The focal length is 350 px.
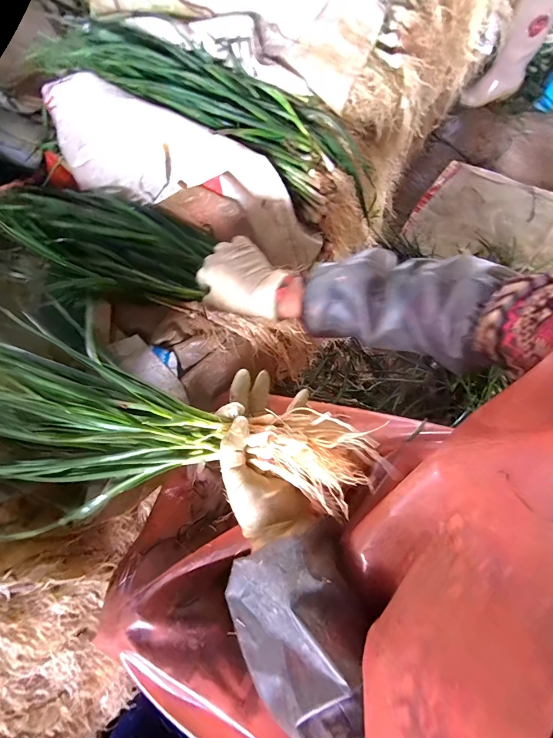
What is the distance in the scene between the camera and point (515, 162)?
124.8 cm

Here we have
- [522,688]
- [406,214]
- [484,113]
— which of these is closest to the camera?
[522,688]

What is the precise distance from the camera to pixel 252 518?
1.036 feet

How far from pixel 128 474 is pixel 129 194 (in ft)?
1.399

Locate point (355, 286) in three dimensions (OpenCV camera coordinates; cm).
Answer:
(8.2, -8.5, 35.6)

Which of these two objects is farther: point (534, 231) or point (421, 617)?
point (534, 231)

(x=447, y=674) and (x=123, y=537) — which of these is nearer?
(x=447, y=674)

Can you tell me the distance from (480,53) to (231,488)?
1517 mm

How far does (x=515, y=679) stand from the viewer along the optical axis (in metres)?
0.157

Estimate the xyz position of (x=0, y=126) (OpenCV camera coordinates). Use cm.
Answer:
(-48.4, -42.4, 60.4)

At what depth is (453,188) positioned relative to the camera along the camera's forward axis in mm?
1157

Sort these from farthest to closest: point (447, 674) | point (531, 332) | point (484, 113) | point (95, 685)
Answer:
point (484, 113) > point (95, 685) > point (531, 332) > point (447, 674)

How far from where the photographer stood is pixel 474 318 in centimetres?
31.2

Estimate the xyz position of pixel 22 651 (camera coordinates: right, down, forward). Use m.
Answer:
(-0.257, 0.284, 0.350)

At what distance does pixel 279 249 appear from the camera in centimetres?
52.2

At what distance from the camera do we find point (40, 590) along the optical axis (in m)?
0.363

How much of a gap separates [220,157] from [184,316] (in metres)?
0.227

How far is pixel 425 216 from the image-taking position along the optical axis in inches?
43.66

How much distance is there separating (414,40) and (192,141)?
376 mm

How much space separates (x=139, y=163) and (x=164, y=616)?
57.6 cm

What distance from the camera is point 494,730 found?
0.150 meters

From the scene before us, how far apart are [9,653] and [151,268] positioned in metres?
0.463

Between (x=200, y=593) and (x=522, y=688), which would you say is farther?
(x=200, y=593)
